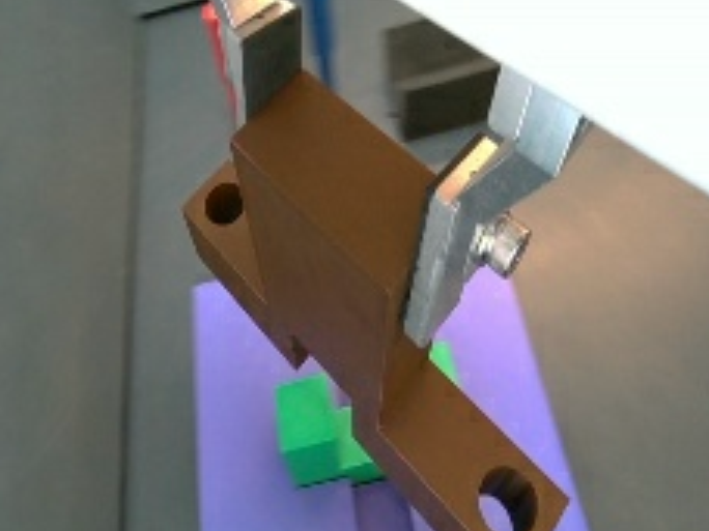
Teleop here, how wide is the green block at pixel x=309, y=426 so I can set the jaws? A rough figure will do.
3 centimetres
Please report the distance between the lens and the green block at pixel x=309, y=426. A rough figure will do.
27 centimetres
